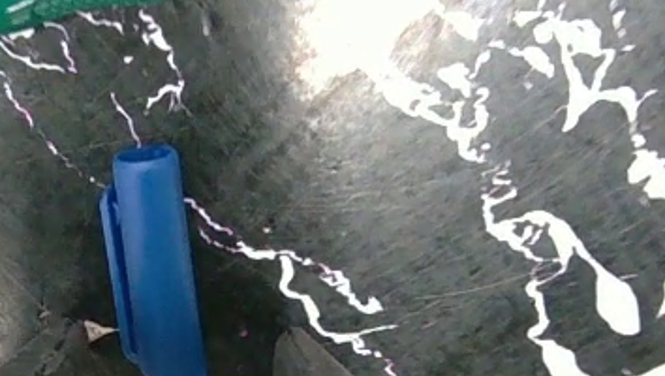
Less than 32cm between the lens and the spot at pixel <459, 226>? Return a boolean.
True

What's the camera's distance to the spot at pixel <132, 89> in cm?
13.2cm.

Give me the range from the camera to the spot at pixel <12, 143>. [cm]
13.0cm.

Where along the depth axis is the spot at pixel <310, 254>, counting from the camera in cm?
14.8cm.

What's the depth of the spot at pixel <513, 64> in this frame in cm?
14.5cm.

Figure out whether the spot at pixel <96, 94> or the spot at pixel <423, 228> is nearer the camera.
The spot at pixel <96, 94>.

